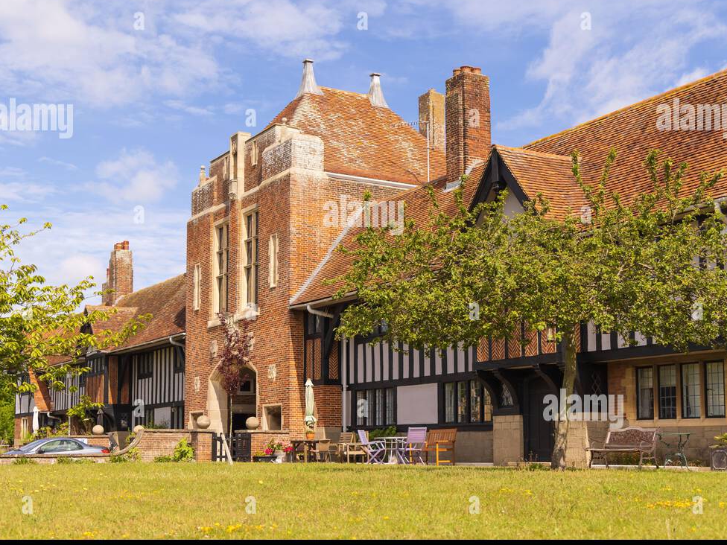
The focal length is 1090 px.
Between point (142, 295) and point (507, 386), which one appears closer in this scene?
point (507, 386)

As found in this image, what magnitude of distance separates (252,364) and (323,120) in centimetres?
827

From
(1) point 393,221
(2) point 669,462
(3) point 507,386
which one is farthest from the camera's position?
(1) point 393,221

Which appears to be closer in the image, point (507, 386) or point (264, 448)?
point (507, 386)

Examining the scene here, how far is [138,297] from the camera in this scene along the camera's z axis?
53098 mm

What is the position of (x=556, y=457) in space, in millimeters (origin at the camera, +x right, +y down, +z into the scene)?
(3299, 3157, 18615)

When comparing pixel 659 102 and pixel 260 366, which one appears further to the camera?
pixel 260 366

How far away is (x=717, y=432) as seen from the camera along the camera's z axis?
787 inches

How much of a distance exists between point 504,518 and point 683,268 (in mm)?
8392

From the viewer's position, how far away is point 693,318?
17519mm

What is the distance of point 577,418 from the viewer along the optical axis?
2241 centimetres

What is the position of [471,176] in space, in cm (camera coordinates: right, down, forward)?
(282, -249, 2825)

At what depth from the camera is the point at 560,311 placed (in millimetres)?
17172

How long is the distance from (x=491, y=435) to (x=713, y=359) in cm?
698

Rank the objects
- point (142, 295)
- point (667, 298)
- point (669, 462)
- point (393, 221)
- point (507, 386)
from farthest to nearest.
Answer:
point (142, 295)
point (393, 221)
point (507, 386)
point (669, 462)
point (667, 298)

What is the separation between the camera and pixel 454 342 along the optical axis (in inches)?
742

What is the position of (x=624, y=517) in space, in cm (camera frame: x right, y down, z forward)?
(235, 220, 984)

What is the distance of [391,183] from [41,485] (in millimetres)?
19682

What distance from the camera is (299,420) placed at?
32157mm

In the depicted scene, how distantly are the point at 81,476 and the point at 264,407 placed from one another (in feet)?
44.3

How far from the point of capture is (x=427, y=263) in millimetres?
18969

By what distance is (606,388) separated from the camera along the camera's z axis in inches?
891

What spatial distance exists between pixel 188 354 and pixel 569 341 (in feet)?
72.1
